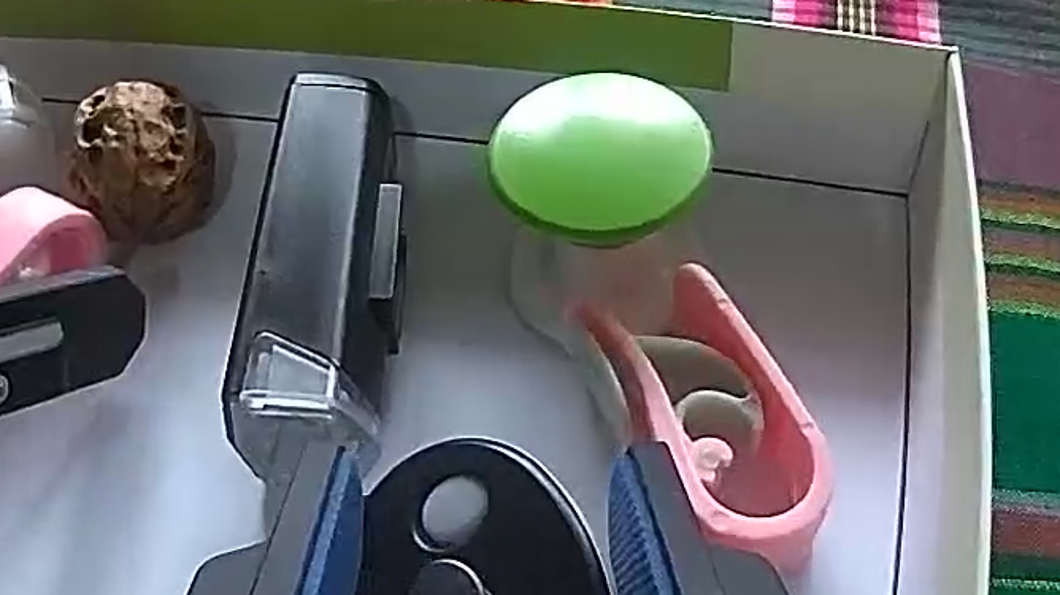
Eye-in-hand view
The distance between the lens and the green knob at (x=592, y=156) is one hundred forty-two millimetres.
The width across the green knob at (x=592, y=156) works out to thirty-three millimetres.
